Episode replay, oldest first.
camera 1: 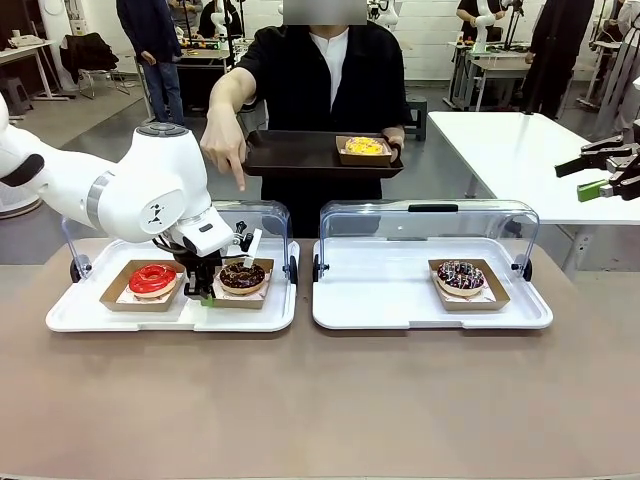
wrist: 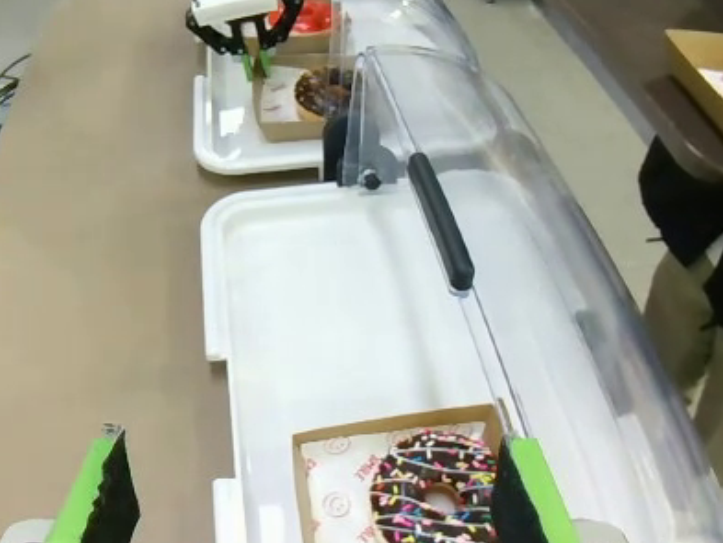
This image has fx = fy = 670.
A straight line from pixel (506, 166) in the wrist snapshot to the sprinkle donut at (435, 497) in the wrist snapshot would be 21.1 cm long.
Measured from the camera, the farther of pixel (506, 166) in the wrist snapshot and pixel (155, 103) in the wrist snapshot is pixel (155, 103) in the wrist snapshot.
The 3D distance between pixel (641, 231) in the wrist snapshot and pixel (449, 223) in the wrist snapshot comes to 178.3 cm.
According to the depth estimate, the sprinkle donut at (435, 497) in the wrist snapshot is 40.1 cm from the camera.
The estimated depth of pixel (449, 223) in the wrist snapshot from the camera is 33.4 cm.
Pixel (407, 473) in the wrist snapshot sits 40.3 cm from the camera.
